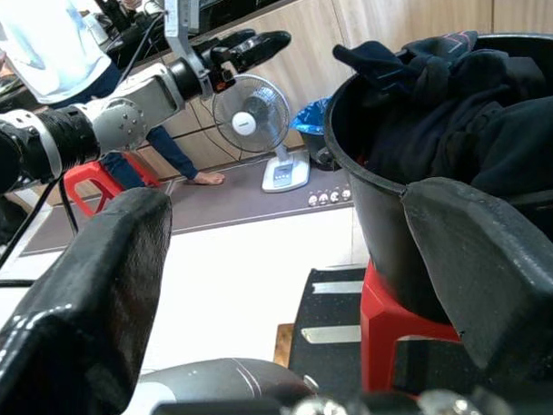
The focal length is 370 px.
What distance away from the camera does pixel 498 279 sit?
65mm

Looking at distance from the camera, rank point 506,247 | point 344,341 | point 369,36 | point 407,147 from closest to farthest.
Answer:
point 506,247 < point 407,147 < point 344,341 < point 369,36

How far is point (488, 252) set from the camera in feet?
0.220

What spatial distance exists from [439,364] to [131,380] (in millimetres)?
882

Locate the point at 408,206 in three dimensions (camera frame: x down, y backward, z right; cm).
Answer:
(0.0, -10.1, 3.6)

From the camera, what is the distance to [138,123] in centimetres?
37.9

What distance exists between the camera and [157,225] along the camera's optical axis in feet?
0.274

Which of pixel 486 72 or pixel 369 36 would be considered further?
pixel 369 36

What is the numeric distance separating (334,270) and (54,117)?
844 millimetres

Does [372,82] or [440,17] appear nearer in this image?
[372,82]

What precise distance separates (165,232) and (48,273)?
0.104 feet

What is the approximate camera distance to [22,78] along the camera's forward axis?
4.261 ft

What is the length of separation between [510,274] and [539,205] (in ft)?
0.850

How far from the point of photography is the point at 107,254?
0.205ft

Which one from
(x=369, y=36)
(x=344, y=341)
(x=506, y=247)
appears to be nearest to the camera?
(x=506, y=247)

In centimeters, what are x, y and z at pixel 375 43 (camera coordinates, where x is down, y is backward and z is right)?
(-20.3, -44.8, 12.2)

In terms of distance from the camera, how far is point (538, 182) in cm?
26.1

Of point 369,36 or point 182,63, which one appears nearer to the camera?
point 182,63

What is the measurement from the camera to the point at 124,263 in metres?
0.064

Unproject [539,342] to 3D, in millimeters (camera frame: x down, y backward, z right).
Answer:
(22, -59, 42)

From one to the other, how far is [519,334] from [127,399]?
70mm

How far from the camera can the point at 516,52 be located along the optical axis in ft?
1.397
